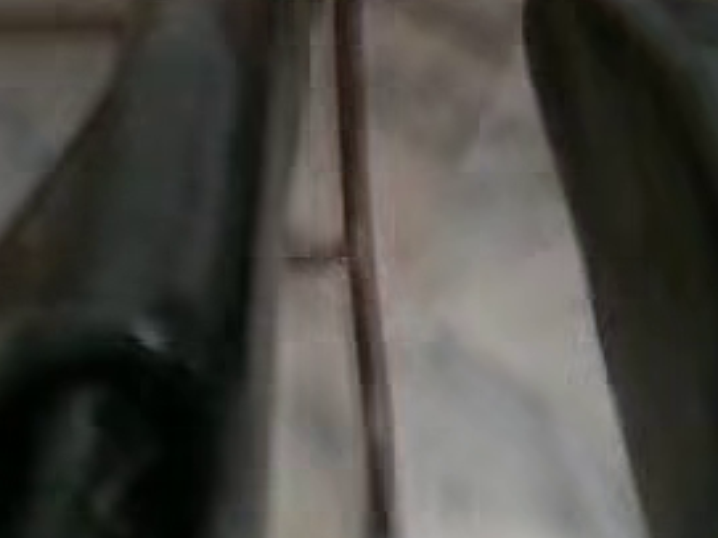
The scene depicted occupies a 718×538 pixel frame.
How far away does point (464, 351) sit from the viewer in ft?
2.883

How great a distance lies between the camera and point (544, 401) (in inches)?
33.68

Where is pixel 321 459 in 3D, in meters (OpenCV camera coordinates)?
(-0.027, 0.139, 0.825)

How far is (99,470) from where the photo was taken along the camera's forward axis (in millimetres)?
72

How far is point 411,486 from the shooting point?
817 millimetres

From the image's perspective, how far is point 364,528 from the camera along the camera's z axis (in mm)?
800

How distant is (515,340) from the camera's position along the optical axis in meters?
0.884

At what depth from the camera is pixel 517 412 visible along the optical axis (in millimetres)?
851

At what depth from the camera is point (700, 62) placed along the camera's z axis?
71 mm

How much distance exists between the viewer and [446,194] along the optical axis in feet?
3.182
